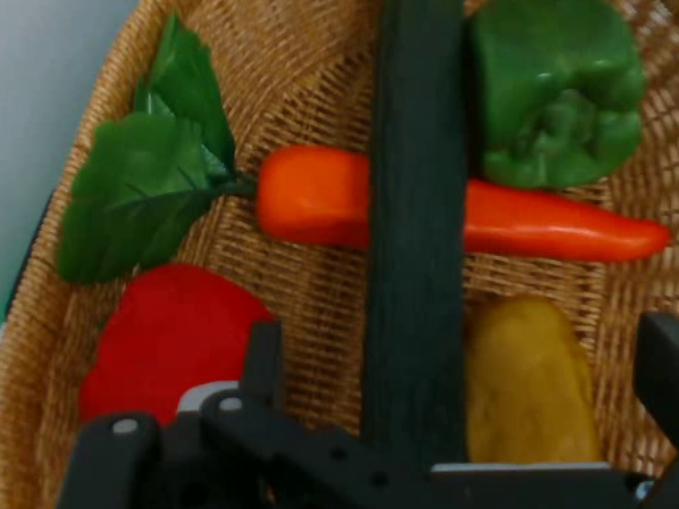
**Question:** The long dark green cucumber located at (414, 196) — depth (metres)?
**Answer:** 0.304

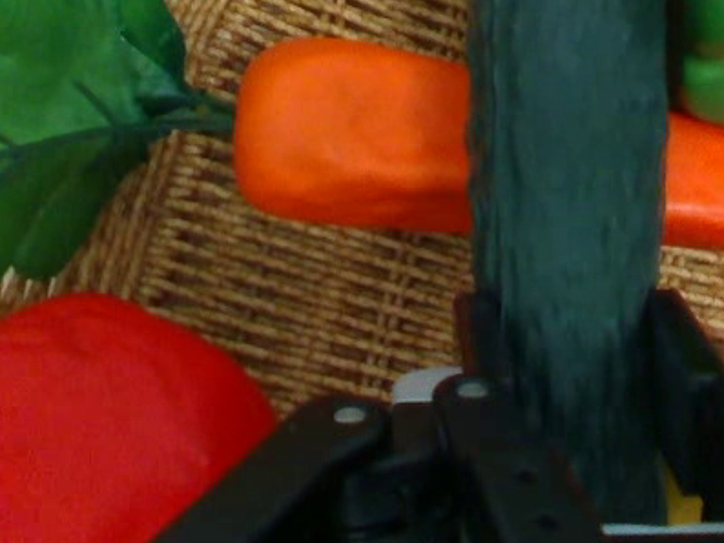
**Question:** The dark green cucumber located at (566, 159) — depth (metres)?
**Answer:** 0.188

